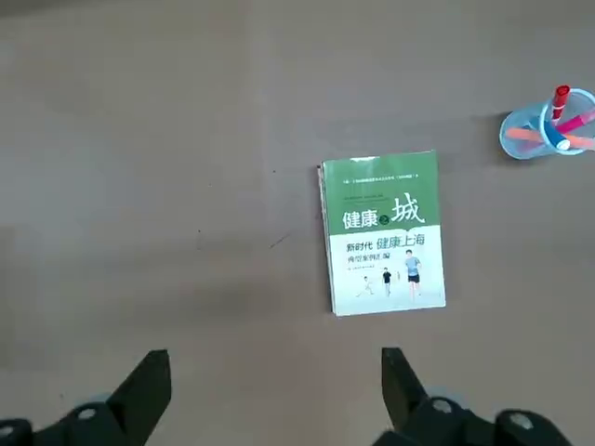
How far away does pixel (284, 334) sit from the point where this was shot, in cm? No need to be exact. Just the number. 60
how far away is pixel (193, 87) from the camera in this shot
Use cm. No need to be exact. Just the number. 57
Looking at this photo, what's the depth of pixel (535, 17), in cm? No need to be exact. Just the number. 57
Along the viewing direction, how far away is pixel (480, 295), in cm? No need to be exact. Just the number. 60
